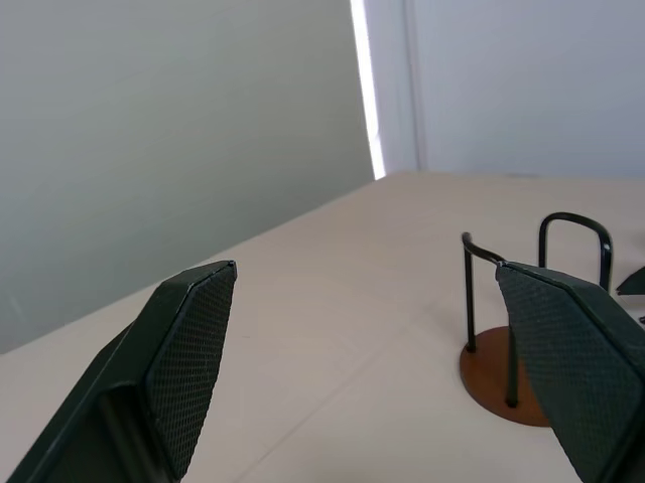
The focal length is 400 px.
Of pixel (12, 293) and pixel (538, 388), nearest the camera position is pixel (538, 388).
The distance from the camera to pixel (297, 399) is 32.7 centimeters.
The distance from the camera to pixel (304, 53) comes out to 86.7 centimeters.
